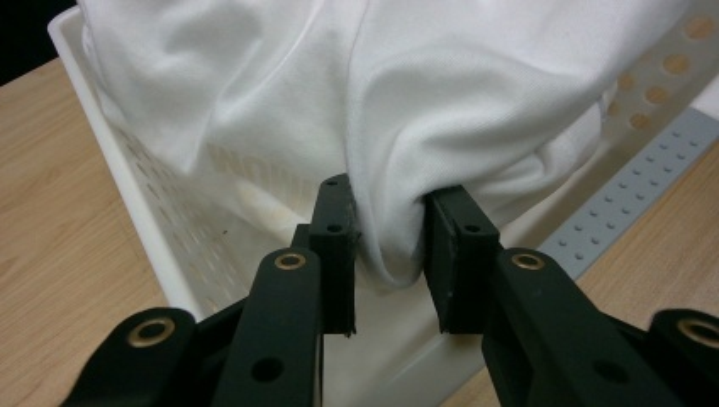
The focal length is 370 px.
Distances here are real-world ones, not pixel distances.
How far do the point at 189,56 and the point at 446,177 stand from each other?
80 millimetres

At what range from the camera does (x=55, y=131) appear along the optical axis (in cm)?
28.9

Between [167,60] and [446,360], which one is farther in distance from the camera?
[167,60]

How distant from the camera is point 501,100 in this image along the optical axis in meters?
0.079

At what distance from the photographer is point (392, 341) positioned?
16.2cm

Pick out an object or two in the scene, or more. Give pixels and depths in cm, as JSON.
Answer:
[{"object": "cloth", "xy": [441, 102], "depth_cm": 8.2}]

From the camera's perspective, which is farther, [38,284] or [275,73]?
[38,284]

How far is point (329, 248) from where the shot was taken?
0.237ft

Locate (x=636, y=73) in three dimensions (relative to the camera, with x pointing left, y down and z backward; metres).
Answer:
(-0.124, -0.058, -0.164)

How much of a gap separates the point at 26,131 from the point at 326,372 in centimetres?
31.8

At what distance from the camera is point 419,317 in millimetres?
165

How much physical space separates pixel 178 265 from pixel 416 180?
2.90 inches

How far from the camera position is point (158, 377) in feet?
0.156

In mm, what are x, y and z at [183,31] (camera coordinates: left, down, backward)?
(49, -48, -102)

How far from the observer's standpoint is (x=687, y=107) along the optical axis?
103mm

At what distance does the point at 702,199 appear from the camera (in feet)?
0.572

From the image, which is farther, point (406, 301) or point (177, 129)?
point (406, 301)

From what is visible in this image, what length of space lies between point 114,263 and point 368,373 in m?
0.158
